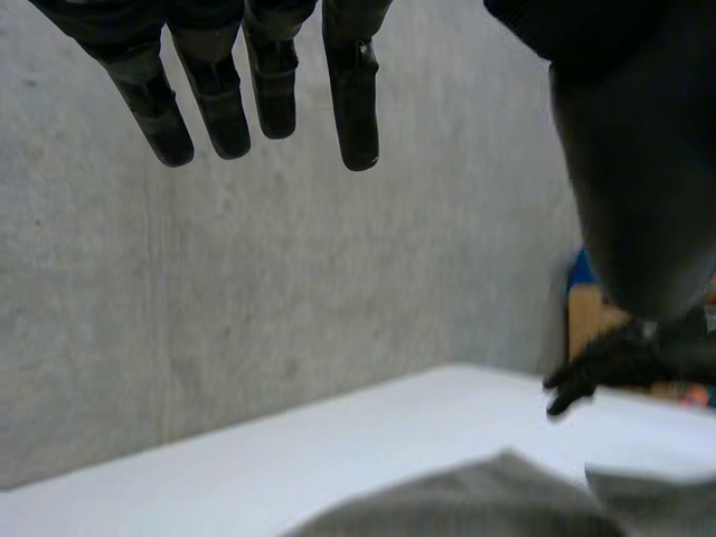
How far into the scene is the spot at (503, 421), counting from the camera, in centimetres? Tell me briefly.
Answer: The depth of the spot at (503, 421) is 65.8 cm.
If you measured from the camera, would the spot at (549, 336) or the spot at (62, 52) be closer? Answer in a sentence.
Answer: Of the spot at (549, 336) and the spot at (62, 52), the one in front from the camera's view is the spot at (62, 52).
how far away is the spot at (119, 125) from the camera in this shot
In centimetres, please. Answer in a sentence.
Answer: Seen from the camera, the spot at (119, 125) lies at a depth of 59.2 cm.
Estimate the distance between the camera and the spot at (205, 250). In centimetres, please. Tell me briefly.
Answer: The depth of the spot at (205, 250) is 66.8 cm.
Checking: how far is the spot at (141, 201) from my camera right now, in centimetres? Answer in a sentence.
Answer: By my estimate, the spot at (141, 201) is 61.0 cm from the camera.
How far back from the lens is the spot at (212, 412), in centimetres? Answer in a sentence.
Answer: Relative to the camera, the spot at (212, 412) sits at a depth of 67.4 cm.
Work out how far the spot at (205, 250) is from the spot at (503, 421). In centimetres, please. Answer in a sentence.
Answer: The actual distance between the spot at (205, 250) and the spot at (503, 421) is close to 52.1 cm.
